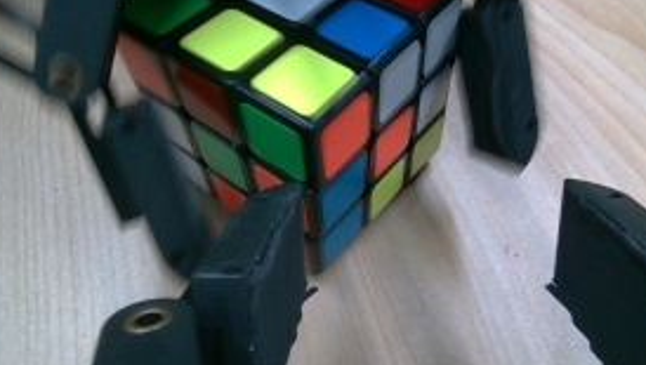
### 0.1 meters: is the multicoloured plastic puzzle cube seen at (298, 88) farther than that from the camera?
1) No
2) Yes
1

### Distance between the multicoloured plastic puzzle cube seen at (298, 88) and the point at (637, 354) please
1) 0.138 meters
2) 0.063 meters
2

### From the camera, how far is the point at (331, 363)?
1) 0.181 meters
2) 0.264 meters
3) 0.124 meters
3

